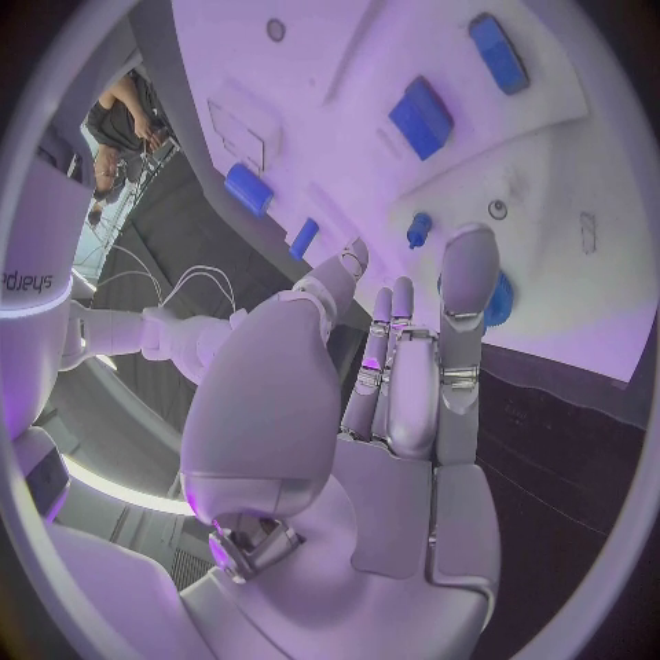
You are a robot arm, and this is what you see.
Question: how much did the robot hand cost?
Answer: I can't tell the hand's price from a photo.

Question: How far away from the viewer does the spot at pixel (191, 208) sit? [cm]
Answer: Roughly 104.8 centimeters from the viewpoint.

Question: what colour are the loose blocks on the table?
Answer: Blue.

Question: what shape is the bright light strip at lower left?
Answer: It's a curved arc.

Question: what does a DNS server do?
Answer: It translates domain names into IP addresses.

